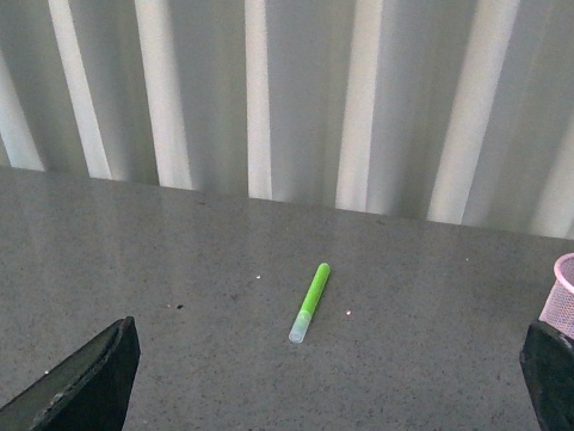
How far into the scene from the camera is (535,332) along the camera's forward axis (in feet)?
0.316

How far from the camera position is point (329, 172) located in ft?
2.484

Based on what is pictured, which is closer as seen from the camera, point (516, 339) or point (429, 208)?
point (516, 339)

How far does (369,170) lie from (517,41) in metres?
0.241

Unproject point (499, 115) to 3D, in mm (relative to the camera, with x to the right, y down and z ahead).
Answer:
(278, -131, 629)

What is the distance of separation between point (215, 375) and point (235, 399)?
0.114 feet

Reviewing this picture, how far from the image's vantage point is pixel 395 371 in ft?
1.501

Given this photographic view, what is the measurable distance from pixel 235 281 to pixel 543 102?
473 millimetres

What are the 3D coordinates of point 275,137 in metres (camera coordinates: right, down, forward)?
(-0.018, -0.113, 0.706)

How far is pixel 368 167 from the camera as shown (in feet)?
2.263

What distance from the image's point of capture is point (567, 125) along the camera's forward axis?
0.646 meters

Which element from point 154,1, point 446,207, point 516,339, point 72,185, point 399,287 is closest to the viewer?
point 516,339

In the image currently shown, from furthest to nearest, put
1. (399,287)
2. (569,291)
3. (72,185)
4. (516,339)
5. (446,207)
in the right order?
(72,185)
(446,207)
(399,287)
(516,339)
(569,291)

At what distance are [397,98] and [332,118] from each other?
0.339ft

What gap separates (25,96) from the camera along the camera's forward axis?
0.784 meters

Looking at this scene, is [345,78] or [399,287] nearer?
[399,287]

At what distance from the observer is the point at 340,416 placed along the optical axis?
40.9 cm

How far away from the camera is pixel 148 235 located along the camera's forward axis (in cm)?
66.2

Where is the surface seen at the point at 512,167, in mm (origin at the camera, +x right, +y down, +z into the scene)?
(327, -69, 694)

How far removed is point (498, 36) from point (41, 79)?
69.2 cm

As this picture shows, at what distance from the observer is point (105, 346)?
0.085 metres

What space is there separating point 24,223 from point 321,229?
42.8 centimetres

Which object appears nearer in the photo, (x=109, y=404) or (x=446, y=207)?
(x=109, y=404)
